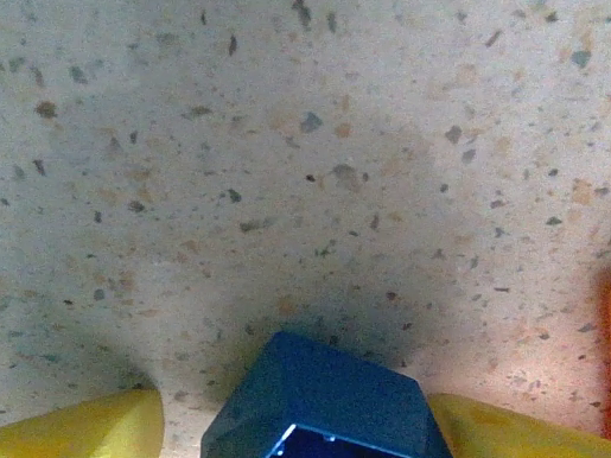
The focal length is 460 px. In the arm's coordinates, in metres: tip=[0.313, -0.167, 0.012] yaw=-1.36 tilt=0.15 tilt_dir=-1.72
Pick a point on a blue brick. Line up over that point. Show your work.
Blue brick: at (318, 443)
Going straight down, the gripper lands at: (288, 415)
Gap right in the image ≈ 0.003 m
Gap up in the image ≈ 0.010 m (measured in the arm's xy plane; from this camera angle, the point appears below the landing spot)
Image right, in the arm's axes = (cos(yaw), sin(yaw)) = (cos(-1.36), sin(-1.36)) = (0.209, -0.978)
Image up, in the arm's axes = (-sin(yaw), cos(yaw)) = (0.978, 0.209)
Move = gap right * image right + gap up * image up = 0.003 * (0.209, -0.978) + 0.010 * (0.978, 0.209) = (0.010, -0.001) m
New position = tip + move = (0.313, -0.167) + (0.010, -0.001) = (0.323, -0.168) m
Distance to move = sqrt(0.010^2 + (-0.001)^2) = 0.010 m
Lined up already (within 0.02 m)? 0.010 < 0.02, so yes
